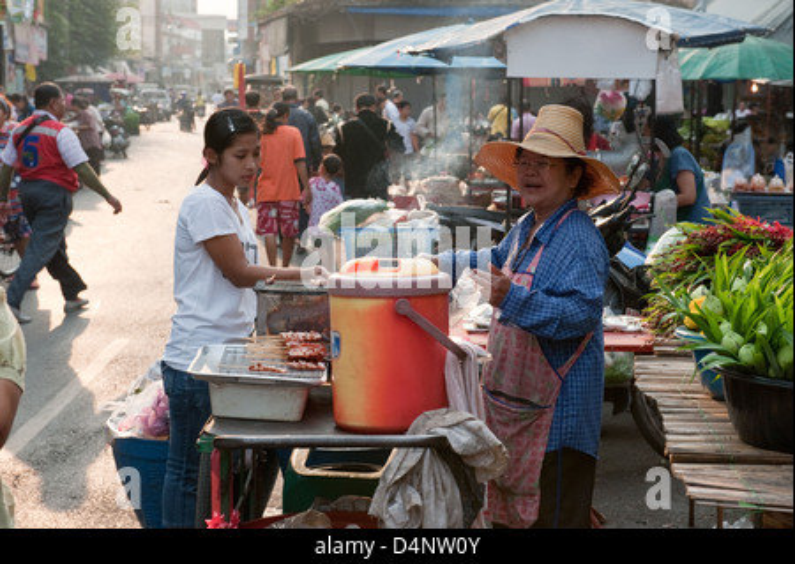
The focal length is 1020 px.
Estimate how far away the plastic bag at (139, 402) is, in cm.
463.3
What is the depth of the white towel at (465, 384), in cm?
302.7
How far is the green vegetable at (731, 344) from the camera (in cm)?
277.1
